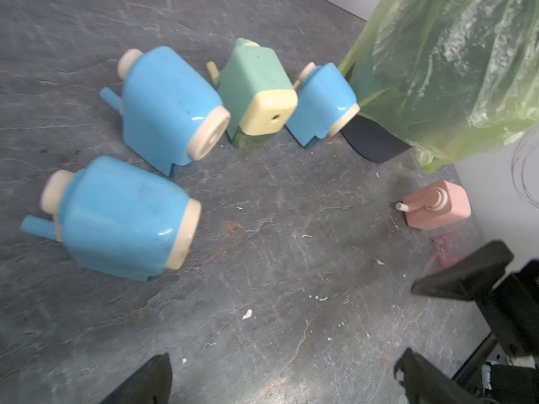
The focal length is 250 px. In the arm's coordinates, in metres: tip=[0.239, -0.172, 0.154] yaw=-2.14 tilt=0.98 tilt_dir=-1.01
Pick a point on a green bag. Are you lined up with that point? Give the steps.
Green bag: pixel (458, 71)
Where the gripper would land if lowered vertically: (192, 347)
Error right in the picture ≈ 0.181 m
Error up in the picture ≈ 0.232 m
Picture right, in the arm's axes = (cos(yaw), sin(yaw)) = (cos(-2.14), sin(-2.14)) = (-0.539, -0.842)
Picture up, in the arm's axes = (-sin(yaw), cos(yaw)) = (0.842, -0.539)
Move = error right × picture right + error up × picture up = 0.181 × (-0.539, -0.842) + 0.232 × (0.842, -0.539) = (0.098, -0.277) m
New position = tip + move = (0.239, -0.172) + (0.098, -0.277) = (0.337, -0.449) m
Distance to move = √(0.098² + (-0.277)²) = 0.294 m
Lined up (within 0.02 m)? 0.294 ≥ 0.02, so no
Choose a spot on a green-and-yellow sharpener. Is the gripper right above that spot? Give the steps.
Green-and-yellow sharpener: pixel (253, 85)
Where the gripper would land if lowered vertically: (192, 347)
Error right in the picture ≈ 0.010 m
Error up in the picture ≈ 0.212 m
Picture right, in the arm's axes = (cos(yaw), sin(yaw)) = (cos(-2.14), sin(-2.14)) = (-0.539, -0.842)
Picture up, in the arm's axes = (-sin(yaw), cos(yaw)) = (0.842, -0.539)
Move = error right × picture right + error up × picture up = 0.010 × (-0.539, -0.842) + 0.212 × (0.842, -0.539) = (0.173, -0.123) m
New position = tip + move = (0.239, -0.172) + (0.173, -0.123) = (0.412, -0.295) m
Distance to move = √(0.173² + (-0.123)²) = 0.212 m
Lined up (within 0.02 m)? 0.212 ≥ 0.02, so no
